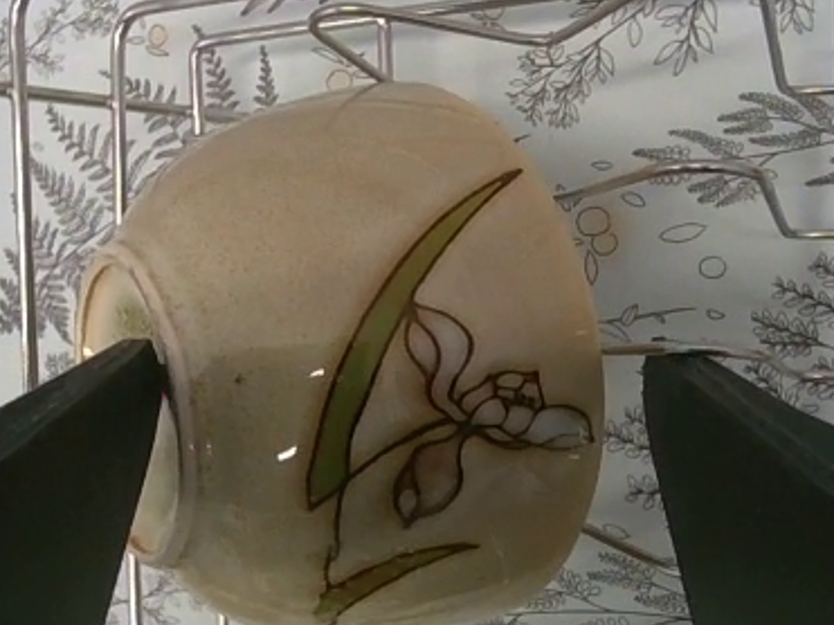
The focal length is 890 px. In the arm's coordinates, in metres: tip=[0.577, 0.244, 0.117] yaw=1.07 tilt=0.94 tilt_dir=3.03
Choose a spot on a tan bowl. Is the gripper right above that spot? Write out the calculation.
Tan bowl: pixel (351, 277)
Going straight down, the gripper lands at: (401, 362)
Error right in the picture ≈ -0.001 m
Error up in the picture ≈ 0.014 m
Picture right, in the arm's axes = (cos(yaw), sin(yaw)) = (cos(1.07), sin(1.07)) = (0.480, 0.877)
Picture up, in the arm's axes = (-sin(yaw), cos(yaw)) = (-0.877, 0.480)
Move = error right · picture right + error up · picture up = -0.001 · (0.480, 0.877) + 0.014 · (-0.877, 0.480) = (-0.013, 0.006) m
New position = tip + move = (0.577, 0.244) + (-0.013, 0.006) = (0.564, 0.250) m
Distance to move = √((-0.013)² + 0.006²) = 0.014 m
Lined up (within 0.02 m)? 0.014 < 0.02, so yes
